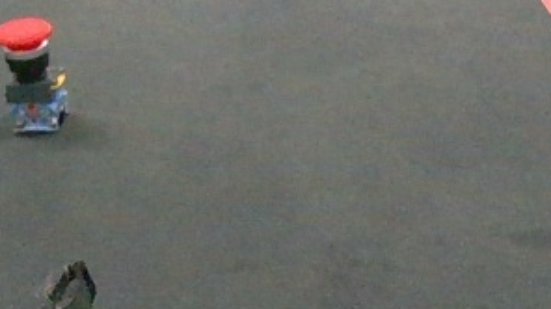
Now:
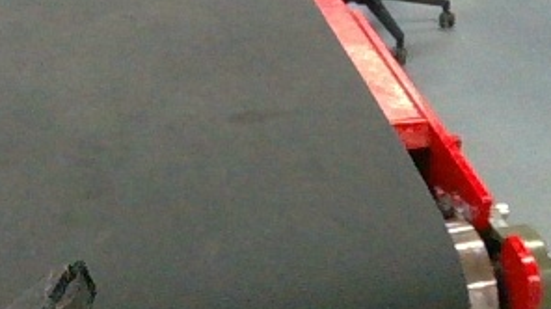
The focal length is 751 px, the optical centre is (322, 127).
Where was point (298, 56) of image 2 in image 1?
out of view
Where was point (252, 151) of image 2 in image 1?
[546, 292]
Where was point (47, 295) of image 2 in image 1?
on the gripper
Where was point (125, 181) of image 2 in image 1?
out of view
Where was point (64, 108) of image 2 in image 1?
[307, 193]
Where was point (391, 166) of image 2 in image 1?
out of view
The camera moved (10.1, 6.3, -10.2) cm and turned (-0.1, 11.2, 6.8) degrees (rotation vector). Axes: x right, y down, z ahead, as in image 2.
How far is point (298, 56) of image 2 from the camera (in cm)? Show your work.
Same point in image 1: out of view, so can't triangulate
Depth ~ 67.5 cm
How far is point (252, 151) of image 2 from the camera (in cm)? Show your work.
Same point in image 1: (546, 292)
Lens distortion: small
Corrected for the turn = (546, 292) rotated by (0.1, -11.2, -6.8) degrees = (410, 266)
Shift in x = 410 - 252 = 158 px
Pixels from centre = 410 - 322 = 88 px
Depth = (focal length * move right - pixels from centre * move ahead) / shift = (751 * 10.1 - 88 * (-10.2)) / 158 = (7585.1 - (-897.6)) / 158 = 8482.7 / 158 = 53.7 cm
